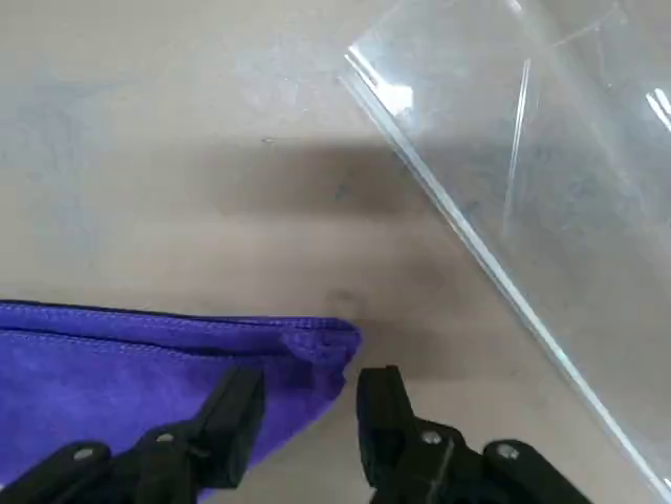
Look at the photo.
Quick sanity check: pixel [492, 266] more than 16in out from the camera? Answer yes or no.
no
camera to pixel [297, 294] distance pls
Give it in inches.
Depth: 7.5in.
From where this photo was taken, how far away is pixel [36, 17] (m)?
The camera is 0.159m from pixel [36, 17].
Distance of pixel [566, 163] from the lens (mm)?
The depth is 171mm.
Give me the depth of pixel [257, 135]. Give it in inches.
I'd estimate 6.7in.
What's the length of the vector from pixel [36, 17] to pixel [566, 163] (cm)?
22.3cm or so.
